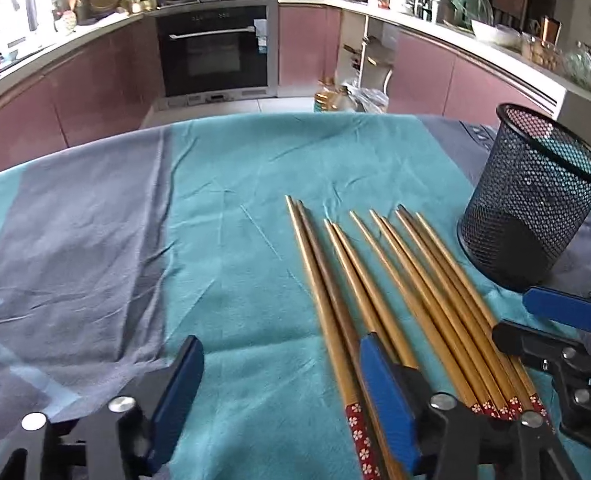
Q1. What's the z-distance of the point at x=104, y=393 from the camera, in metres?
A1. 0.124 m

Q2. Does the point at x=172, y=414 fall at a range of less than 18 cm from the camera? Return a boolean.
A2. true

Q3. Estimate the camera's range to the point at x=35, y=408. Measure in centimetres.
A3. 11.0 cm

